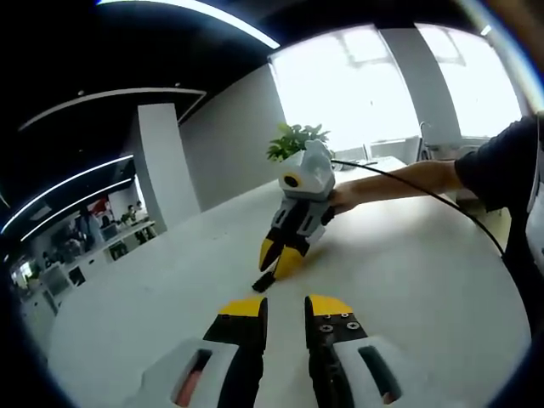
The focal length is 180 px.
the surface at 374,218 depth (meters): 0.34
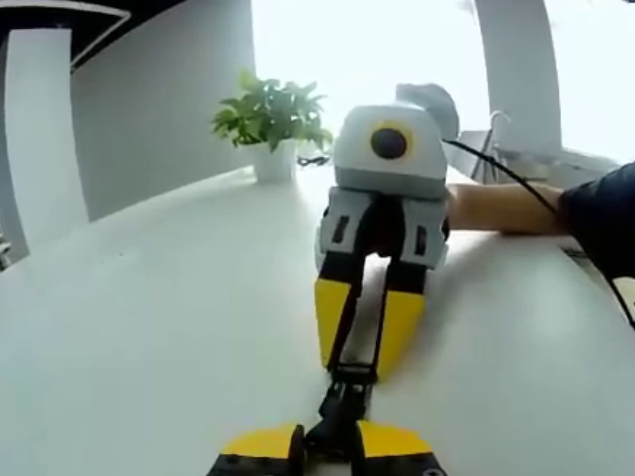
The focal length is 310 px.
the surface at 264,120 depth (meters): 0.85
